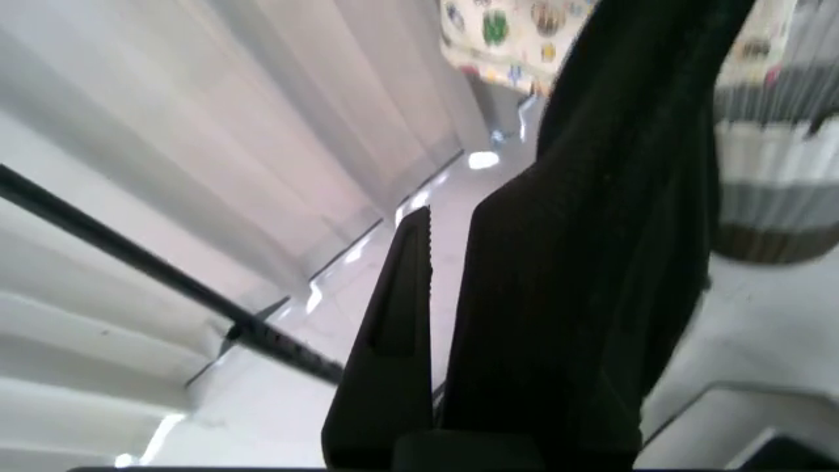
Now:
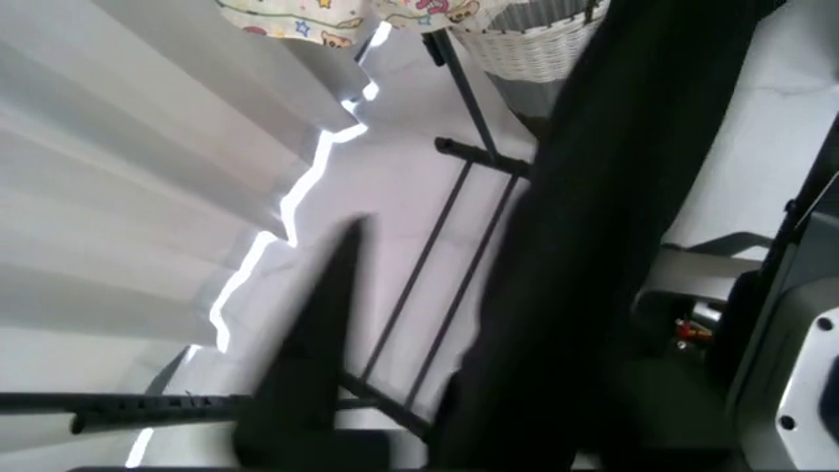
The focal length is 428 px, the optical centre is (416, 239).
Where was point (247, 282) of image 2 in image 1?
[354, 264]
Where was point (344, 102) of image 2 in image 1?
[495, 133]
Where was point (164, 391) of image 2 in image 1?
hidden
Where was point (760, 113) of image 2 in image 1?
out of view
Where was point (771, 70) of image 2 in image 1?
out of view
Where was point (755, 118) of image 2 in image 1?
out of view
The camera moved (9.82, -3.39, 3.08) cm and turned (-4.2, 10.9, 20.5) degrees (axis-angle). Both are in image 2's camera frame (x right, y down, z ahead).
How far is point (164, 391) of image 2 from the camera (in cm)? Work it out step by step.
Match in image 1: hidden, so can't triangulate
Depth ≈ 142.6 cm
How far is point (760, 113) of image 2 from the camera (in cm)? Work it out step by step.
Match in image 1: out of view, so can't triangulate
Depth ≈ 101.5 cm
